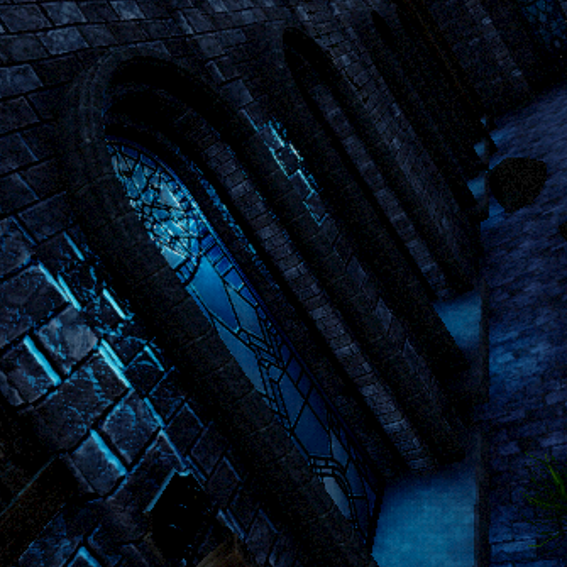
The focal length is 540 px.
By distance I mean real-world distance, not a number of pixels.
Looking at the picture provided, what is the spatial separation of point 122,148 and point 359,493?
130 inches

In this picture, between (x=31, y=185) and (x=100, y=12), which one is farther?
(x=100, y=12)

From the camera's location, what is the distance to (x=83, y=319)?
8.42 ft

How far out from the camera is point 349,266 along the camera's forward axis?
5.01m

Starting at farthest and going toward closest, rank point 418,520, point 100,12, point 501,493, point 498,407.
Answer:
point 498,407, point 501,493, point 418,520, point 100,12

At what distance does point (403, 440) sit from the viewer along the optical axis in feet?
15.8

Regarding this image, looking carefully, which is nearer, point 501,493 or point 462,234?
point 501,493

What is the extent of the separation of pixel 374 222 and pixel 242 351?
7.00ft

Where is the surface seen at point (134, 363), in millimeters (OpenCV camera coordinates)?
(-745, 381, 2722)

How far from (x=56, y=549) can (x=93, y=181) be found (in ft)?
5.27

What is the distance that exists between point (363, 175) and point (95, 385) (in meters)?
5.20

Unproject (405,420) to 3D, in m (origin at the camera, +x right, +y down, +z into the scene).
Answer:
(1.00, 1.11, 4.73)

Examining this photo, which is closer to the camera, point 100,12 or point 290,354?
point 100,12

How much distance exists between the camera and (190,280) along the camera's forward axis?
3.90 m

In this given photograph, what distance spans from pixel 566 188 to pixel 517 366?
499 centimetres

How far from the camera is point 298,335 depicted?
182 inches

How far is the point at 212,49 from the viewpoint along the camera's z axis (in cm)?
449

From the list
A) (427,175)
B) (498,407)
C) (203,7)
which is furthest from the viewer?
(427,175)

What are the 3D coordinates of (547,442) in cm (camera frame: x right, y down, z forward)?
(243, 143, 537)

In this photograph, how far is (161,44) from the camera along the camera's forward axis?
3995 millimetres

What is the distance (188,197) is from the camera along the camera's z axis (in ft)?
13.9

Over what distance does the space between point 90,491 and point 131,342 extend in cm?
70

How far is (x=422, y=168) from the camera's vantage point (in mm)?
8964
